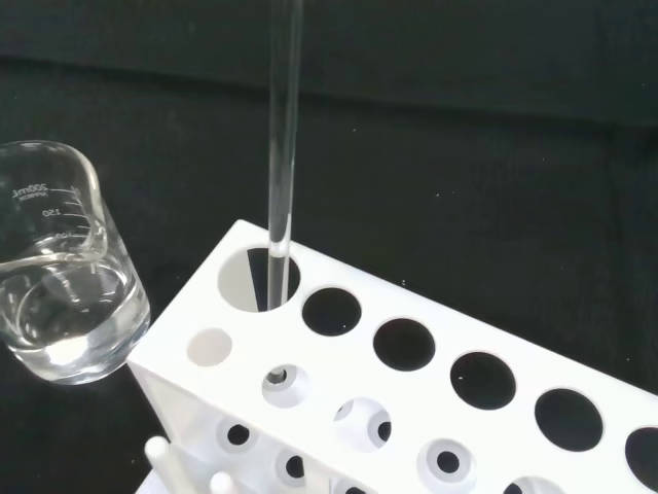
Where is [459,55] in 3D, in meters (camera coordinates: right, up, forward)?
(0.092, 0.139, 0.456)

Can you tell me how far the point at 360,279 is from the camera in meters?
0.233

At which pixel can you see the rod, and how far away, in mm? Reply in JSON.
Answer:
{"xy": [281, 154], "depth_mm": 199}

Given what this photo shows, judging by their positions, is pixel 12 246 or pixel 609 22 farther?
pixel 609 22

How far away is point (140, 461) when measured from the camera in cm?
28.1

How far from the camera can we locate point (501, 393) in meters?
0.299

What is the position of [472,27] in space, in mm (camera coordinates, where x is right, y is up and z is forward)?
(105, 166, 476)

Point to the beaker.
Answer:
[63,279]

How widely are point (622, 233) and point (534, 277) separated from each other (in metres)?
0.063

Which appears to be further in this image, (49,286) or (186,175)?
(186,175)

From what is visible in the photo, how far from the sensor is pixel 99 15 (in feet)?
1.585

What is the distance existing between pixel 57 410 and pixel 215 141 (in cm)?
18.7

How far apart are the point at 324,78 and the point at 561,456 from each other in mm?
316

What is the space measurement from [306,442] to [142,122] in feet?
0.930

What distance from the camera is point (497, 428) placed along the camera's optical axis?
0.199 meters

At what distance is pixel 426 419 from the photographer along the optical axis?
0.201 meters

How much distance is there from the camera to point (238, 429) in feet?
0.935

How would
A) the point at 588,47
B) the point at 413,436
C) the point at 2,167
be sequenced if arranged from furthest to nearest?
1. the point at 588,47
2. the point at 2,167
3. the point at 413,436

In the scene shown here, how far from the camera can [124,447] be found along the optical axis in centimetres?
28.5
